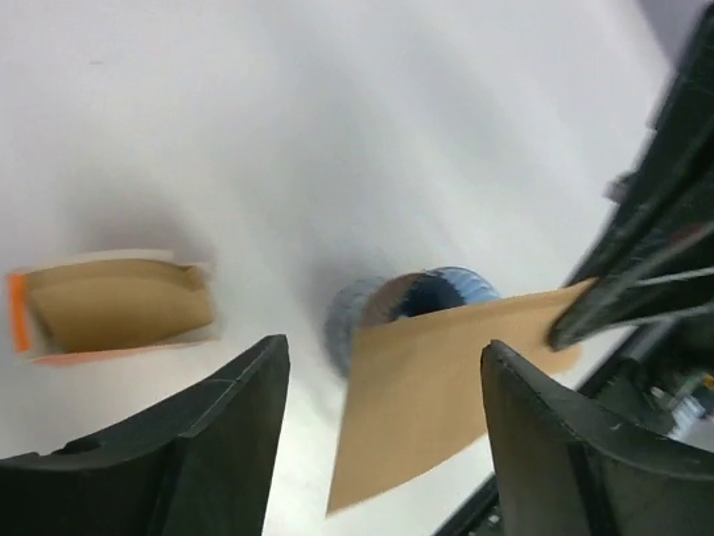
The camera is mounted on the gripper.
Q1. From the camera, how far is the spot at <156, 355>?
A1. 17.3 inches

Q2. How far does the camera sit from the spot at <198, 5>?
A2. 19.4 inches

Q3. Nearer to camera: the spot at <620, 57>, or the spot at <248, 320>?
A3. The spot at <248, 320>

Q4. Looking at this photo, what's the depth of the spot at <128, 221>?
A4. 17.6 inches

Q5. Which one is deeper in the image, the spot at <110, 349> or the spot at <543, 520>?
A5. The spot at <110, 349>

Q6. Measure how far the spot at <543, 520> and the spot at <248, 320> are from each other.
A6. 15.9 inches

